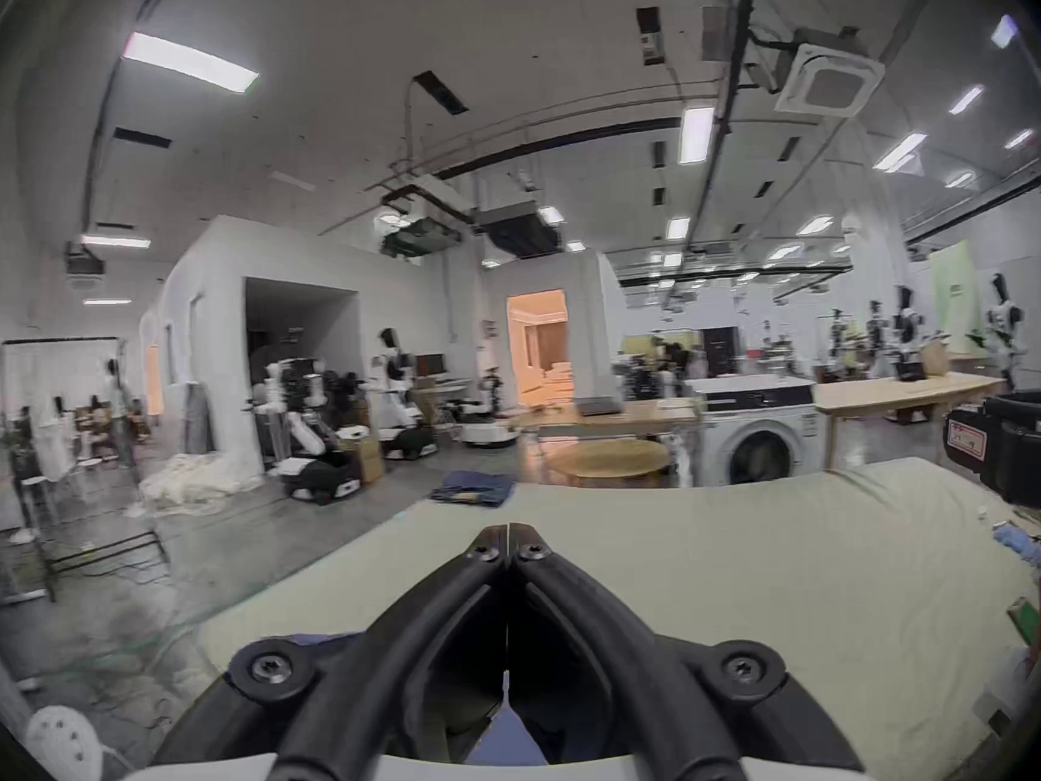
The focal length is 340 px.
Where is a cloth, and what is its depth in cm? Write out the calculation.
Pixel: (478, 489)
Edge pixels: (441, 485), (511, 492)
Size in the image = √((511 - 441)² + (492 - 485)²) = 70 px
Actual size ≈ 25.5 cm
Distance = focal length · actual size / size in the image = 340 · 25.5 / 70 = 123.9 cm
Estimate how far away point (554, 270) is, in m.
6.592
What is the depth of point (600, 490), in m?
1.163
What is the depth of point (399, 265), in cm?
585.4
